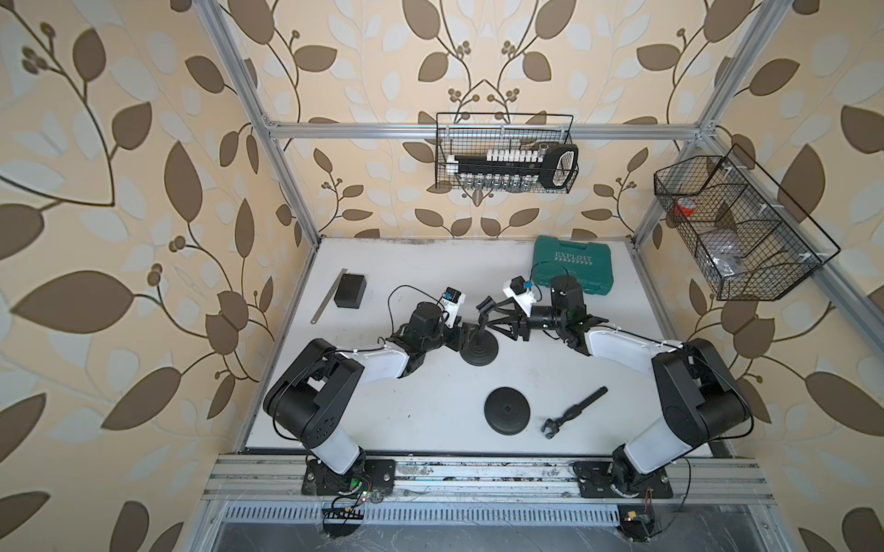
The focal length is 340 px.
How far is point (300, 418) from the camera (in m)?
0.454
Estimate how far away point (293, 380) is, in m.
0.483
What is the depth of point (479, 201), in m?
1.138
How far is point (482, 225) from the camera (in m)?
1.224
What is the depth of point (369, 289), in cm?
109.6
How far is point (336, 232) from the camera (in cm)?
124.3
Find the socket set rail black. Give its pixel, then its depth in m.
(497, 169), 0.856 m
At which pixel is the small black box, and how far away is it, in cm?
(350, 294), 102.8 cm
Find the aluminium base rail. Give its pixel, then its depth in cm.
(226, 477), 76.5 cm
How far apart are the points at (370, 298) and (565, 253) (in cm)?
64.9
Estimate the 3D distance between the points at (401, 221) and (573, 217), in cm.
60.5
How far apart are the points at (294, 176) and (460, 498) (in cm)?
100.7
